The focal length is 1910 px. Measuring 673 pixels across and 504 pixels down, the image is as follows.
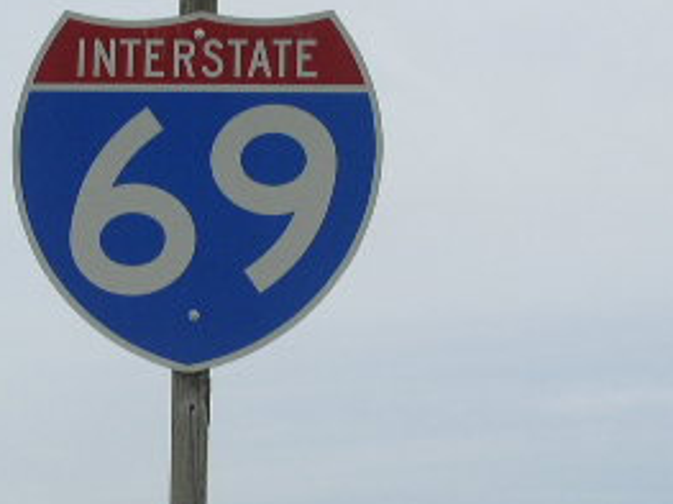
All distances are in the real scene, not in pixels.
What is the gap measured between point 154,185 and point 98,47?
40 cm

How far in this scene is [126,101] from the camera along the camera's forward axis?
4.60 m

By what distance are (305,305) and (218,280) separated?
0.69 ft

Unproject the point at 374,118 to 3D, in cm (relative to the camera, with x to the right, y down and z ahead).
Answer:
(9, -32, 457)

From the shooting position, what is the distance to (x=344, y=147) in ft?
14.9

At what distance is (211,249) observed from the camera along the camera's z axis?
4.45m

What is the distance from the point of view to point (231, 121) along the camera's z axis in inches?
180

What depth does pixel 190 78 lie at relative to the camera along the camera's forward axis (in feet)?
15.1

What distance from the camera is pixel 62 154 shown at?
14.9 feet

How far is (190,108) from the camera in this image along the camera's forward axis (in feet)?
15.0

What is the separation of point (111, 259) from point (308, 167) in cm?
51

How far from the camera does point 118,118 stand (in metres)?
4.58

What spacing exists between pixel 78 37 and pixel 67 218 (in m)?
0.48

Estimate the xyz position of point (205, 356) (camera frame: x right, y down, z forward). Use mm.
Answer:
(-303, 243, 4422)

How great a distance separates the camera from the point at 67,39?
4.66 meters

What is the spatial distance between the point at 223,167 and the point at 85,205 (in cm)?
34

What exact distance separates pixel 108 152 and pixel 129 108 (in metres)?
0.12

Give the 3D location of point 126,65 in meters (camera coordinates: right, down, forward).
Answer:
(-0.51, -0.45, 4.63)
